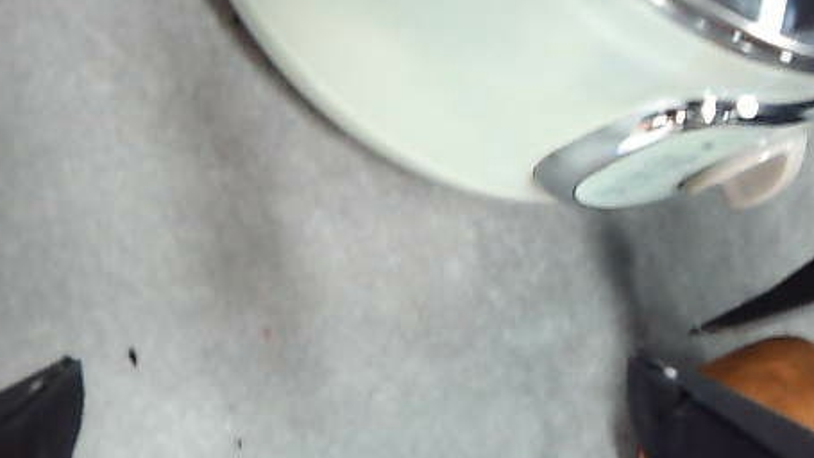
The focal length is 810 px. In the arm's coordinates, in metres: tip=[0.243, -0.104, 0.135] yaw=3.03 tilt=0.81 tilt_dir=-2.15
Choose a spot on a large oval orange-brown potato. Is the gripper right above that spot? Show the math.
Large oval orange-brown potato: at (786, 374)
Going straight down, the gripper lands at: (167, 441)
Gap right in the image ≈ 0.234 m
Gap up in the image ≈ 0.029 m
Image right, in the arm's axes = (cos(yaw), sin(yaw)) = (cos(3.03), sin(3.03)) = (-0.994, 0.111)
Image up, in the arm's axes = (-sin(yaw), cos(yaw)) = (-0.111, -0.994)
Move = gap right × image right + gap up × image up = 0.234 × (-0.994, 0.111) + 0.029 × (-0.111, -0.994) = (-0.236, -0.003) m
Goal = tip + move = (0.243, -0.104) + (-0.236, -0.003) = (0.007, -0.107) m
Length of the move = √((-0.236)² + (-0.003)²) = 0.236 m
Lined up (within 0.02 m)? 0.236 ≥ 0.02, so no
